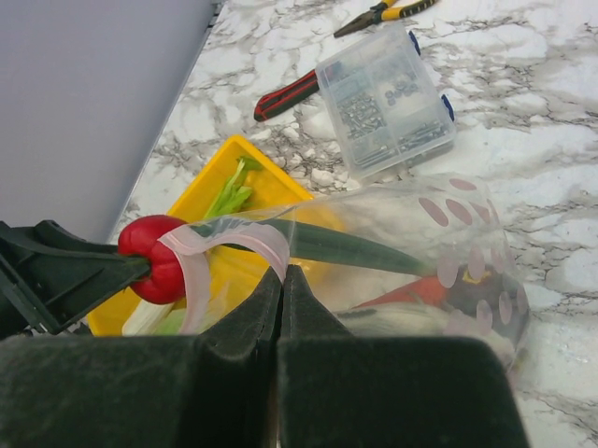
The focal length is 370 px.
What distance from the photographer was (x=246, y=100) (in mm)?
646

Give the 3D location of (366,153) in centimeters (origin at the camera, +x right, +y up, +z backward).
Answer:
(8.4, 9.4, -47.3)

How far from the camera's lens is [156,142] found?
728 millimetres

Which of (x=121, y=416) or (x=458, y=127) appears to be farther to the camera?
(x=458, y=127)

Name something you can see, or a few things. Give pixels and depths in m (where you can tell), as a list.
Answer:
- tomato [154, 257]: 0.310 m
- long dark green leek [364, 249]
- bag [439, 224]

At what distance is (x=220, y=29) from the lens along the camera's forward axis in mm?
747

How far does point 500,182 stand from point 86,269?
431mm

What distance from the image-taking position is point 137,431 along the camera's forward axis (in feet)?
0.10

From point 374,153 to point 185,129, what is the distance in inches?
15.68

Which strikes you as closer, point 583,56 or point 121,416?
point 121,416

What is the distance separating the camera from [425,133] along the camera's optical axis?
1.433ft

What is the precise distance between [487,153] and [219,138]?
429mm

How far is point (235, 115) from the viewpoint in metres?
0.65

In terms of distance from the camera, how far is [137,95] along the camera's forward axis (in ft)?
2.37

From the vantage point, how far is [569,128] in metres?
0.41

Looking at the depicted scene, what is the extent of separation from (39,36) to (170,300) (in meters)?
0.53

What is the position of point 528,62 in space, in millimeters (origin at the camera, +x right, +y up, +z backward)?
(280, 203, -448)

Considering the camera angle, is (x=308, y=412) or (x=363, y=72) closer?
(x=308, y=412)
